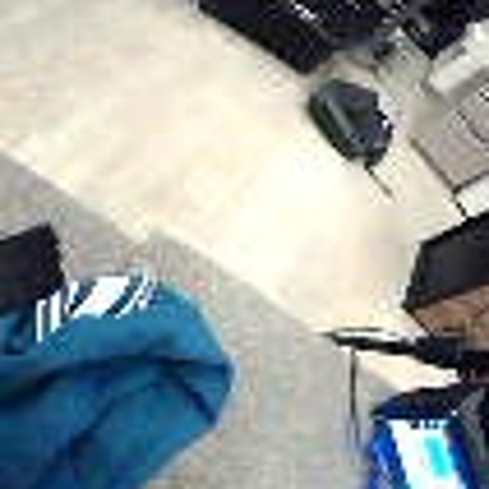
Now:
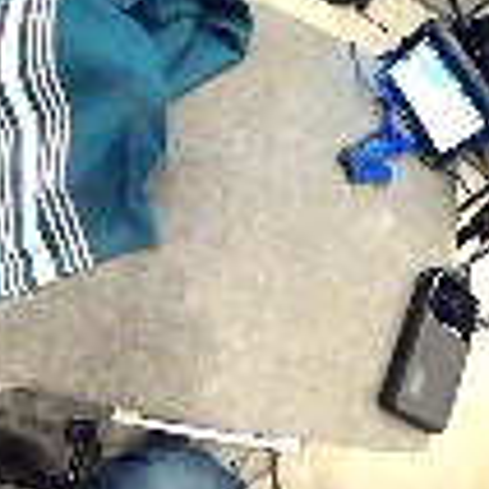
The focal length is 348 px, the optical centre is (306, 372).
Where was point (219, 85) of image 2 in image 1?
[178, 471]
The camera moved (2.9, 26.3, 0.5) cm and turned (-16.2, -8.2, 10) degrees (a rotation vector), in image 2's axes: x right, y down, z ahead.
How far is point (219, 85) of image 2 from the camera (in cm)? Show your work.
Same point in image 1: (178, 471)
Lens distortion: too large to triangulate
Depth ≈ 24.2 cm
